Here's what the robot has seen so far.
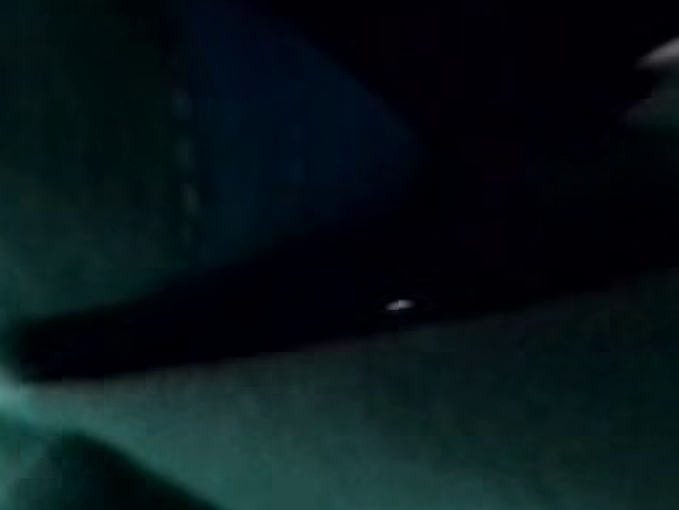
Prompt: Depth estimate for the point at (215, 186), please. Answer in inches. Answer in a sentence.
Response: Along the camera's viewing axis, the point at (215, 186) is 2.3 inches out.

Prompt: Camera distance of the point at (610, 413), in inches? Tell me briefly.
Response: The scene depth at the point at (610, 413) is 1.4 inches.

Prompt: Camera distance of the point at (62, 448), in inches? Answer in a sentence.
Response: The distance from the camera to the point at (62, 448) is 2.5 inches.

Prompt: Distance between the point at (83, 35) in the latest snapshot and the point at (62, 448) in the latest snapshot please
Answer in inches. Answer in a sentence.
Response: The estimated distance from the point at (62, 448) in the latest snapshot to the point at (83, 35) in the latest snapshot is 2.3 inches.

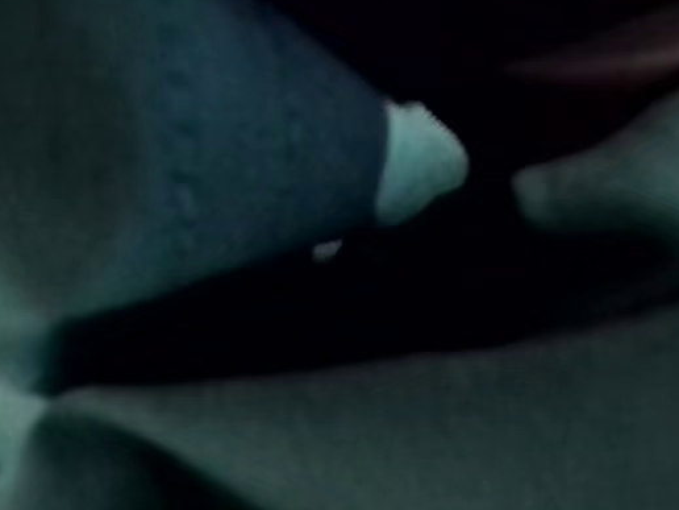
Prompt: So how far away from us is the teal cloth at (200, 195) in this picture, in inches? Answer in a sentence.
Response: The teal cloth at (200, 195) appears at a camera distance of 1.8 inches.

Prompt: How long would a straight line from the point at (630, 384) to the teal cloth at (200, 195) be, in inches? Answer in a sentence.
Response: A string stretched from the point at (630, 384) to the teal cloth at (200, 195) would measure 2.0 inches.

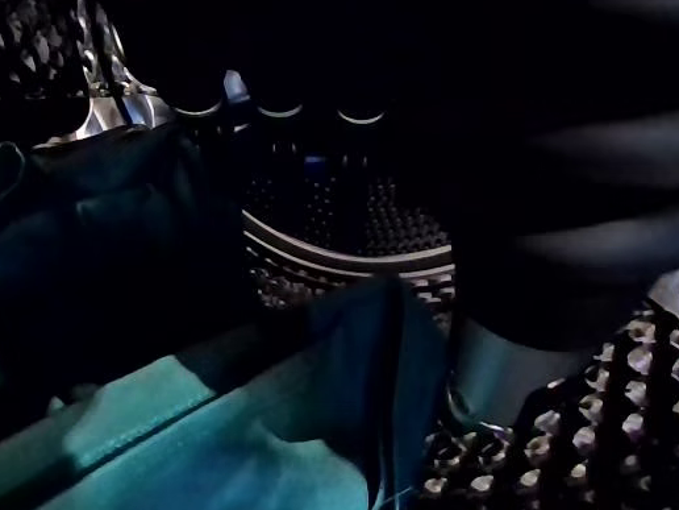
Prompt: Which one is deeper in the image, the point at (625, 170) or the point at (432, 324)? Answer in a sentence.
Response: Of the point at (432, 324) and the point at (625, 170), the one with the larger depth is the point at (432, 324).

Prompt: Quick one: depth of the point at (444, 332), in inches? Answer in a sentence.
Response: The camera is separated from the point at (444, 332) by 4.2 inches.

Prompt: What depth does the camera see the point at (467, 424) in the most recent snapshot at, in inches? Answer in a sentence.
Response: From the lens, the point at (467, 424) in the most recent snapshot is about 3.9 inches away.

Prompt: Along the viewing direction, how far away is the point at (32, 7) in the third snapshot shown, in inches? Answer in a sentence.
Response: Along the camera's viewing axis, the point at (32, 7) in the third snapshot shown is 12.6 inches out.

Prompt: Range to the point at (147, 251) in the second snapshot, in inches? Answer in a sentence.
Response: The point at (147, 251) in the second snapshot appears at a camera distance of 1.8 inches.

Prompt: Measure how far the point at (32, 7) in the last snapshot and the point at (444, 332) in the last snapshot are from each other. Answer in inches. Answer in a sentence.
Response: The direct distance between the point at (32, 7) in the last snapshot and the point at (444, 332) in the last snapshot works out to 15.6 inches.

